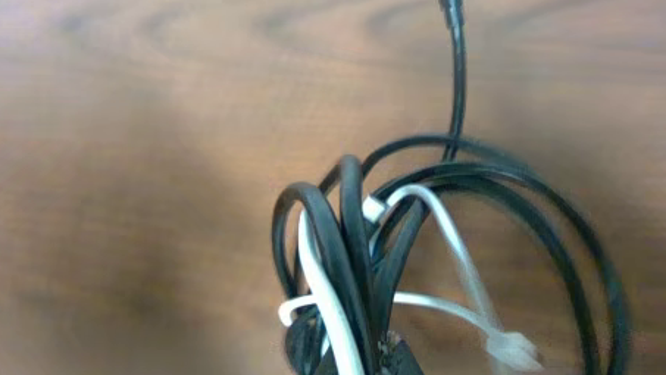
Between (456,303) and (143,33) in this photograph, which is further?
(143,33)

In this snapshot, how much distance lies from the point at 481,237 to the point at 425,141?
8.2cm

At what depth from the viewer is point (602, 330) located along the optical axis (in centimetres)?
26.0

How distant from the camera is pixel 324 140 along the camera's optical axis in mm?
357

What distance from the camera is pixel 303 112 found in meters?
0.373

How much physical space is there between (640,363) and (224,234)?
0.268 meters

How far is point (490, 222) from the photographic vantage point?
303 millimetres

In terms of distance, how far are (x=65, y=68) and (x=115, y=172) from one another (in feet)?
0.447

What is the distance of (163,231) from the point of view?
0.345 metres

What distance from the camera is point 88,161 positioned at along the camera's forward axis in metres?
0.389

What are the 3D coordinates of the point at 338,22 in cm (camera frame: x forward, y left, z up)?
(41.1, -0.6, 13.8)

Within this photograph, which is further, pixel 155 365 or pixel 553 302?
pixel 155 365

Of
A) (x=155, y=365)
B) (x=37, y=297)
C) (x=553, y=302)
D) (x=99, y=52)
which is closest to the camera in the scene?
(x=553, y=302)

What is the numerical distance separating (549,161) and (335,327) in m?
0.276

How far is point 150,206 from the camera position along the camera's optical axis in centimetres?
35.8

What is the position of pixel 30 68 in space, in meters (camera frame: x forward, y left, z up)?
(0.454, 0.275, 0.108)

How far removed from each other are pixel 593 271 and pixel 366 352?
0.244 metres

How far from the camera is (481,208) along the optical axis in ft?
1.018

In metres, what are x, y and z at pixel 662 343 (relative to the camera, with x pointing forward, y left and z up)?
(0.251, -0.185, -0.087)

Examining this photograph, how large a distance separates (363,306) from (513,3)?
368mm

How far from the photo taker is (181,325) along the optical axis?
12.18 inches

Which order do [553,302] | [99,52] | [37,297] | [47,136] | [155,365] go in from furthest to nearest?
[99,52] > [47,136] > [37,297] > [155,365] > [553,302]

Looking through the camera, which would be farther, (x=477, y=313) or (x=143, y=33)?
(x=143, y=33)
